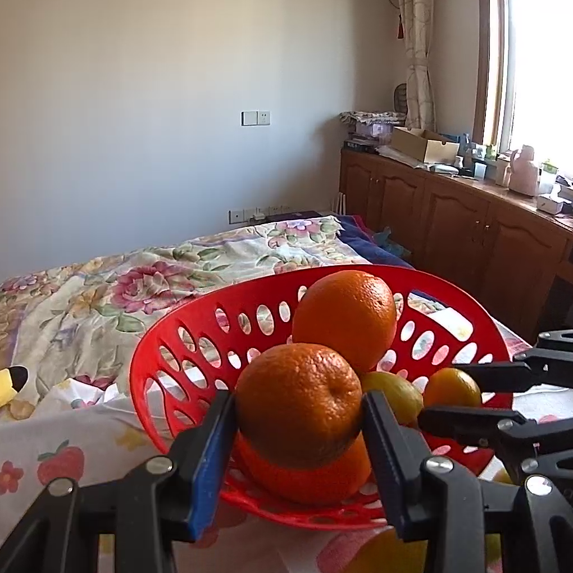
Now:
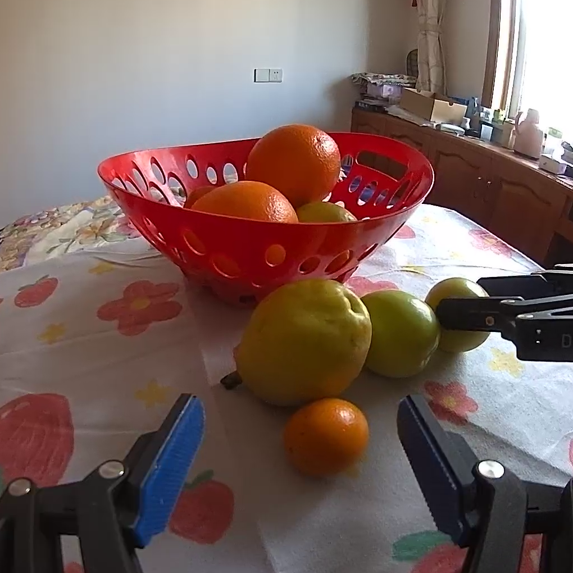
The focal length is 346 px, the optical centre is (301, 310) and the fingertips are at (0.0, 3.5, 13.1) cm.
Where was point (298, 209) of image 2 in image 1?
[364, 386]
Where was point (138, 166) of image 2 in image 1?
[165, 340]
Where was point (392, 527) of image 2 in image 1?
out of view
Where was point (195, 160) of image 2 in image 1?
[224, 308]
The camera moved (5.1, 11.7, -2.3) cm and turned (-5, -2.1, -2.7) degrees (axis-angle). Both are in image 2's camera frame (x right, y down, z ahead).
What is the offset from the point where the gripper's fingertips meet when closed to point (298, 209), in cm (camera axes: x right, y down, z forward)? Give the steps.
Same point in image 1: (364, 386)
Lens distortion: small
With the camera's turn undone = (364, 386) rotated by (5, 2.1, 2.7) degrees = (373, 358)
Parallax in y = 358 - 209 = 149 px
Pixels from centre = 358 - 310 = 48 px
Depth = (focal length * move down - pixels from centre * move ahead) / parallax = (346 * 11.7 - 48 * (-2.3)) / 149 = (4048.2 - (-110.4)) / 149 = 4158.6 / 149 = 27.9 cm
Right of the camera ~ -0.3 cm
Down from the camera ~ -8.4 cm
Offset = (right, down, depth) - fingertips = (-0.3, -8.4, 27.9) - (0.0, 3.5, 13.1) = (-0.3, -11.9, 14.8) cm
Would the fingertips close on that exact spot? no
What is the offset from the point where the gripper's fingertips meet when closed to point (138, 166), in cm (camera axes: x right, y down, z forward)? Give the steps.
Same point in image 1: (165, 340)
Lens distortion: too large to triangulate
Estimated depth ~ 24.6 cm
Right of the camera ~ -13.6 cm
Down from the camera ~ -12.0 cm
Offset = (right, down, depth) - fingertips = (-13.6, -12.0, 24.6) - (0.0, 3.5, 13.1) = (-13.6, -15.5, 11.5) cm
Would the fingertips close on that exact spot? no
